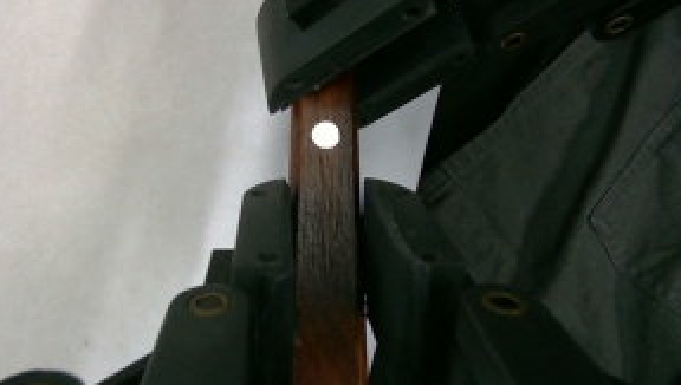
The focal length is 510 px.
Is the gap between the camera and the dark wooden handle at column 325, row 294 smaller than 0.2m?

yes

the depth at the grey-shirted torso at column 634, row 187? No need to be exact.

0.26m, roughly.

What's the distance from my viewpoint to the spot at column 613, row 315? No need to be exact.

About 0.25m from the camera.

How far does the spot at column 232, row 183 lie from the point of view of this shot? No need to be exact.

0.16m.

